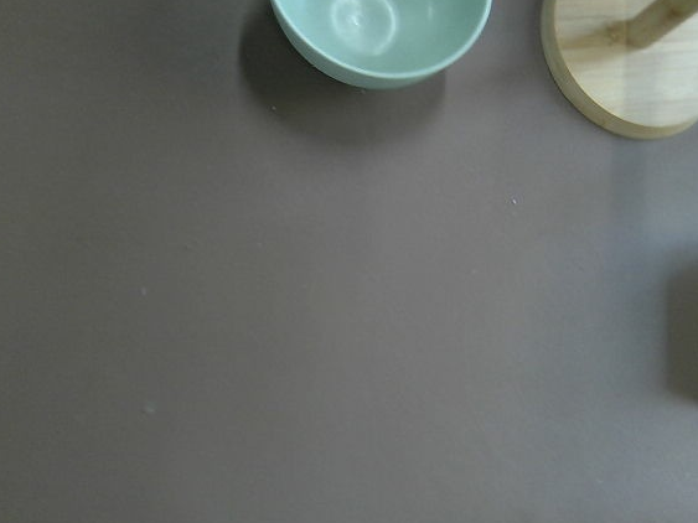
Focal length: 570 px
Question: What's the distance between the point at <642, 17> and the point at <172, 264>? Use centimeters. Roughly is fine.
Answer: About 35 centimetres

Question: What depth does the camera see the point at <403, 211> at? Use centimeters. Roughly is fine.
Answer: About 36 centimetres

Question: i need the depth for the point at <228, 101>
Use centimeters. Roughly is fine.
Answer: About 35 centimetres

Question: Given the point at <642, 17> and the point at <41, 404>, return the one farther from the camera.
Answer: The point at <642, 17>

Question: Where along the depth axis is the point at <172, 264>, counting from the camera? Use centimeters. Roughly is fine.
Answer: About 33 centimetres

